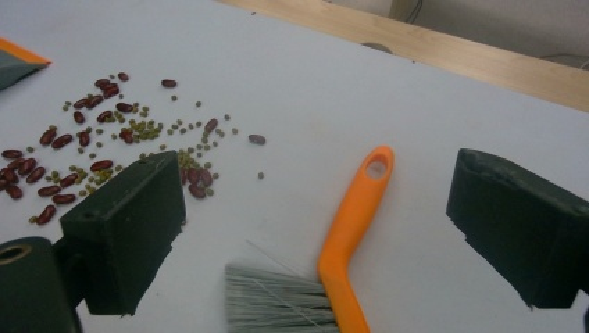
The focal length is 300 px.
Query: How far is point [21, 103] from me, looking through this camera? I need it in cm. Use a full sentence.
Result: Looking through the camera, point [21, 103] is about 29.1 cm away.
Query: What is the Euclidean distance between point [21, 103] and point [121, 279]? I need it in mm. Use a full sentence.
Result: The 3D distance between point [21, 103] and point [121, 279] comes to 332 mm.
